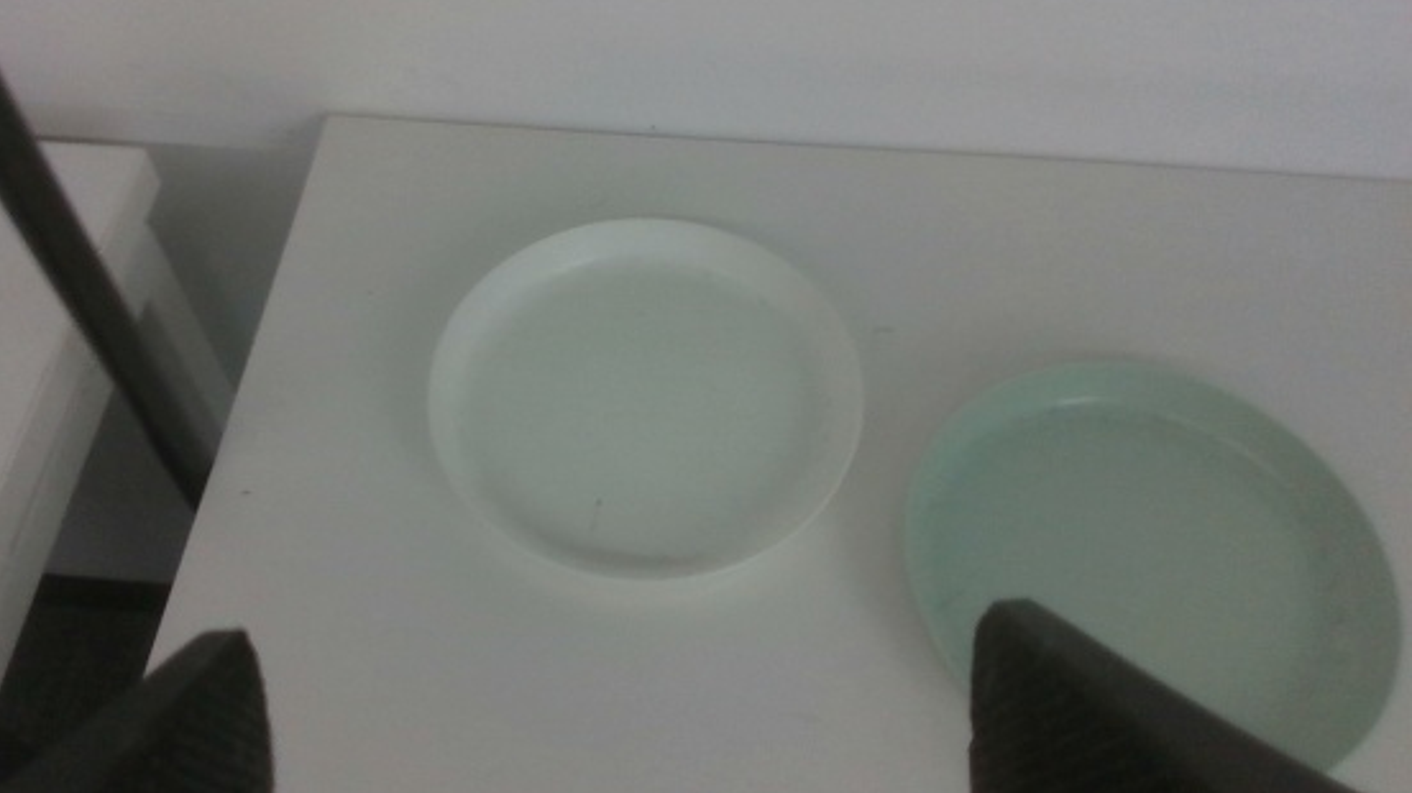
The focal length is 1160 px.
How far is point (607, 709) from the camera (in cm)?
45.0
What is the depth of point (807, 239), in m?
0.585
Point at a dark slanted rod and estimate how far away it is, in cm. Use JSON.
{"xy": [31, 198], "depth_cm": 37.0}
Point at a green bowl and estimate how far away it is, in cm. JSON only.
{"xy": [1160, 551], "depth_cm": 48.6}
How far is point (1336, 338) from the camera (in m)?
0.552
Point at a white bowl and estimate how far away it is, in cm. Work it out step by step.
Position in the image: (645, 400)
Opposite edges: (428, 397), (860, 397)
Size in pixels = 860 - 428 = 432 px
Real size ~ 19.3 cm
Distance from the camera = focal length * real size / size in pixels = 1160 * 19.3 / 432 = 51.8 cm
